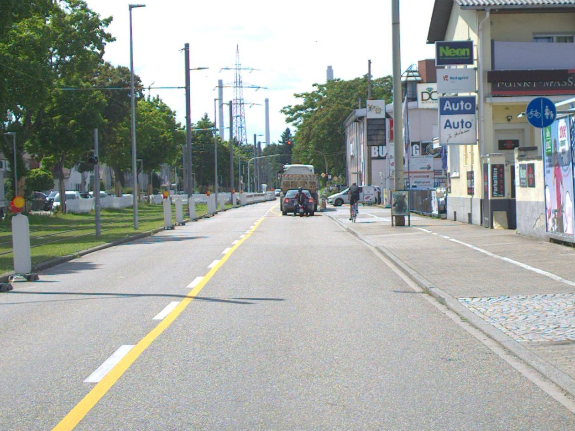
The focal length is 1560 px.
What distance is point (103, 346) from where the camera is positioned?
14860 mm

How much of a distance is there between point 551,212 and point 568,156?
3.54 m

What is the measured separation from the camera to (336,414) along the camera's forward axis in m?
10.6

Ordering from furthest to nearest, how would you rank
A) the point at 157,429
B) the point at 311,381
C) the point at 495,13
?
the point at 495,13
the point at 311,381
the point at 157,429

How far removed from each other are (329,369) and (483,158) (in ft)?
137

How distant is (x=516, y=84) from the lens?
50651 millimetres

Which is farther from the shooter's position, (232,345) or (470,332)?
(470,332)

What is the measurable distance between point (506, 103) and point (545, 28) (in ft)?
9.38

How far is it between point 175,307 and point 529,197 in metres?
24.4

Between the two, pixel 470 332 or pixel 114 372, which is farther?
pixel 470 332

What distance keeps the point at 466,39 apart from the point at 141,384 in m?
40.3

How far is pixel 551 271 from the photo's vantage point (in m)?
25.0

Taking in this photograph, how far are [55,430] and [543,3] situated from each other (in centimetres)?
4379

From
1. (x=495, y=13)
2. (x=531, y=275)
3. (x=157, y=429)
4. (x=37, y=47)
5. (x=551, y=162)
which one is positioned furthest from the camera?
(x=37, y=47)

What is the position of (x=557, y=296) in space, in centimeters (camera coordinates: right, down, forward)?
(353, 105, 2036)

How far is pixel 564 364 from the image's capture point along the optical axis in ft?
44.1

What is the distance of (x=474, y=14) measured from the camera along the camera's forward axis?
5563 cm

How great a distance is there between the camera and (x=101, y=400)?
11.2 m

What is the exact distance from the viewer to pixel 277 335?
629 inches

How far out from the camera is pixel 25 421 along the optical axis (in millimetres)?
10255

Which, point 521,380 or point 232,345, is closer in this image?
point 521,380

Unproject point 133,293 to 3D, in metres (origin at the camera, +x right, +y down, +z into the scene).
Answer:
(-2.20, 1.11, 22.27)

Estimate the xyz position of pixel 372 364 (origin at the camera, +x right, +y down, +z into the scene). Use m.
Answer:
(0.74, 1.29, 13.56)
